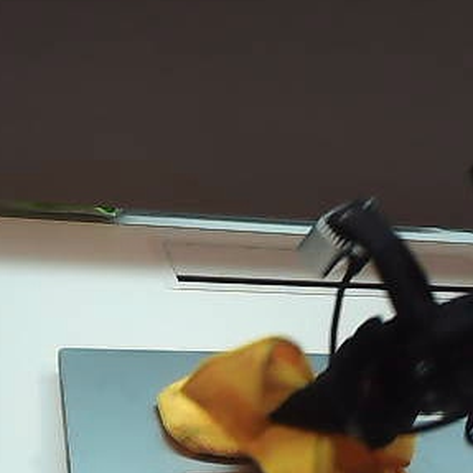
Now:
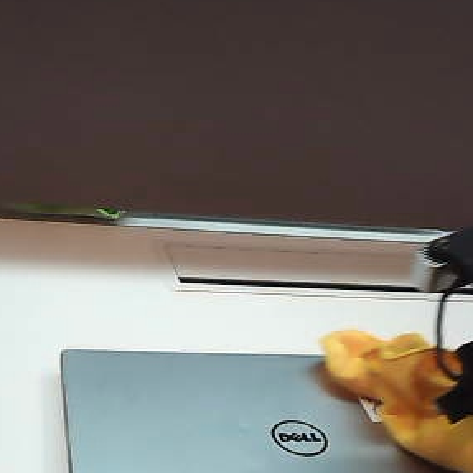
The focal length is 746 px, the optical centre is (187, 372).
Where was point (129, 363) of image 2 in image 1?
[127, 362]
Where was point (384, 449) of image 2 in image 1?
hidden
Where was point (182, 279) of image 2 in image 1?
[180, 277]
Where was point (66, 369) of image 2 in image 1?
[65, 368]
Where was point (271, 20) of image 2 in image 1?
[269, 18]
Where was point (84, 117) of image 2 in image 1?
[82, 115]
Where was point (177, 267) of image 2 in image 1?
[176, 266]
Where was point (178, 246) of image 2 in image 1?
[178, 244]
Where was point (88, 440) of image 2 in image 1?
[86, 440]
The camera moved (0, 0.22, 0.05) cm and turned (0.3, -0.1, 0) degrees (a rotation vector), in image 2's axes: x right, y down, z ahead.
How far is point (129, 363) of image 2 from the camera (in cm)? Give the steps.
In image 1: (127, 362)
Lens distortion: small
Without the rotation = (127, 362) rotated by (-0.3, 0.1, 0) degrees = (128, 366)
Disparity in y = 366 − 363 = 3 px, too small to triangulate
Depth ≈ 57.5 cm
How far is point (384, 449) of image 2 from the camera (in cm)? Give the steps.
In image 1: hidden, so can't triangulate
Depth ≈ 53.0 cm
